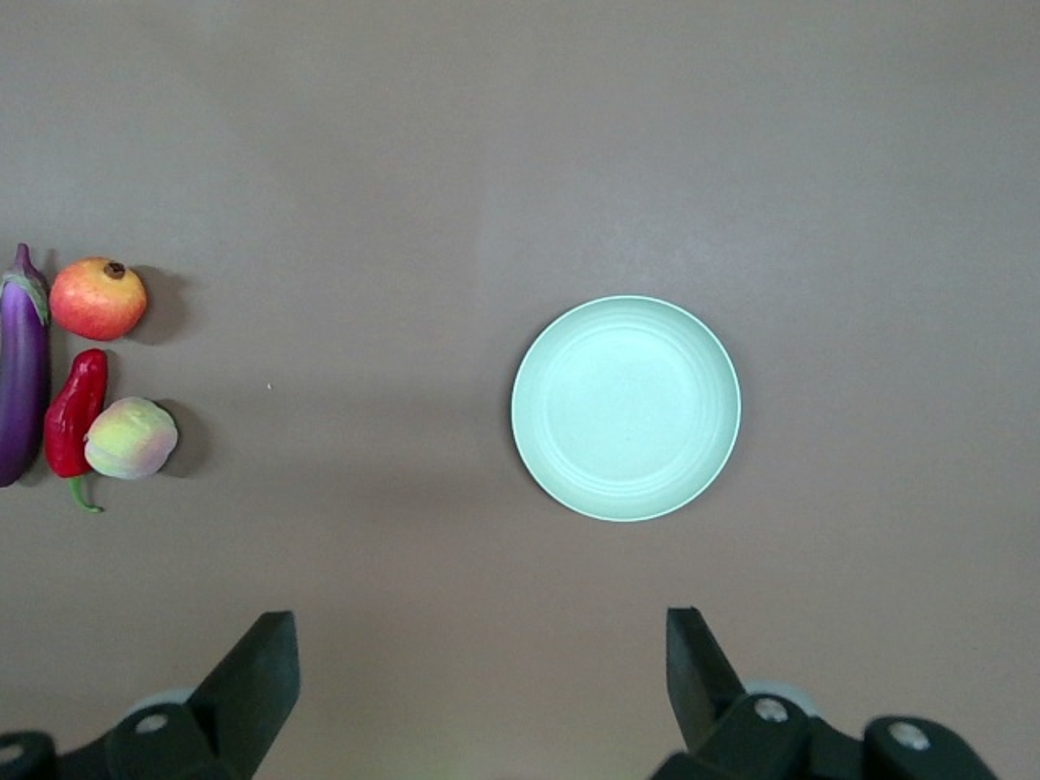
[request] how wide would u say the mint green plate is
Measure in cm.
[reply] 22.5
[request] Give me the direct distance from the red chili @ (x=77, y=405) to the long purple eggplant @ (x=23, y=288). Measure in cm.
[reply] 13.1
